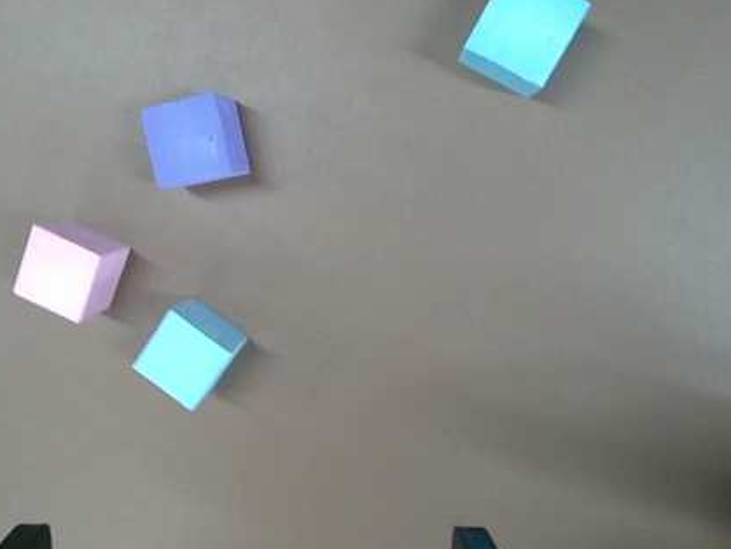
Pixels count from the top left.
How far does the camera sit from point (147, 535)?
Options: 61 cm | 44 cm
61 cm
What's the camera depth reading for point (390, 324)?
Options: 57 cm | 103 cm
57 cm
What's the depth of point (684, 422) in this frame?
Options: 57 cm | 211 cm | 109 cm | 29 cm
57 cm
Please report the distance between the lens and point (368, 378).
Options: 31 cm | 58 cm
58 cm
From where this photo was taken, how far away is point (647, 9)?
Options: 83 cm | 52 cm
52 cm
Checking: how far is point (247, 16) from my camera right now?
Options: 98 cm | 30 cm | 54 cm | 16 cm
54 cm
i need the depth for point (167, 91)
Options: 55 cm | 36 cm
55 cm
